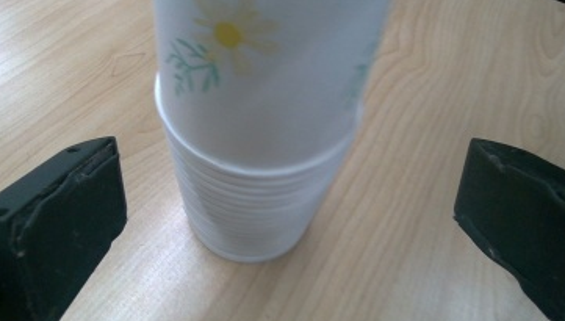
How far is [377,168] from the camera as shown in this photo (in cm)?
22.6

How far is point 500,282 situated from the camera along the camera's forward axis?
0.197 metres

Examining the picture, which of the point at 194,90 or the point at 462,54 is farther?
the point at 462,54

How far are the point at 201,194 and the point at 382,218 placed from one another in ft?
0.407

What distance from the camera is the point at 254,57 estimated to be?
0.070 meters

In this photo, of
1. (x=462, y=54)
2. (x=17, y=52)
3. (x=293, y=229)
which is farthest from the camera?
(x=462, y=54)

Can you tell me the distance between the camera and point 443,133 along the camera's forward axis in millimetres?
250

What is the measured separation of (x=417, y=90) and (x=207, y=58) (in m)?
0.234

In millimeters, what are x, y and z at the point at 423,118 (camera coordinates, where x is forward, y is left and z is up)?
(255, -104, 31)

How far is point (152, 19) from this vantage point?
0.274 m

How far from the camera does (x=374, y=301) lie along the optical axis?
182mm

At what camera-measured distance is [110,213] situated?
0.255 ft

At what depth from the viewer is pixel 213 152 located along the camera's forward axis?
99 mm

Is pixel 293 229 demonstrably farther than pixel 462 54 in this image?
No

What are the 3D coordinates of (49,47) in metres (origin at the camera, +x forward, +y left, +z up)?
(0.244, 0.175, 0.084)

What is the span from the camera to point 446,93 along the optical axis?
0.273 meters

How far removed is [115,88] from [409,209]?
21.3cm

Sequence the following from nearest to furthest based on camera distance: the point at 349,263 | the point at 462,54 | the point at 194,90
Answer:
1. the point at 194,90
2. the point at 349,263
3. the point at 462,54

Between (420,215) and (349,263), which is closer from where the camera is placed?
(349,263)

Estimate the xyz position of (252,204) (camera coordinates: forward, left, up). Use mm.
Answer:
(119, 11, -15)

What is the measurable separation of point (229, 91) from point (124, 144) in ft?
0.520

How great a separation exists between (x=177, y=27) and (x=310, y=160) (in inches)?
2.09

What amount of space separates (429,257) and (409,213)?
0.090 feet
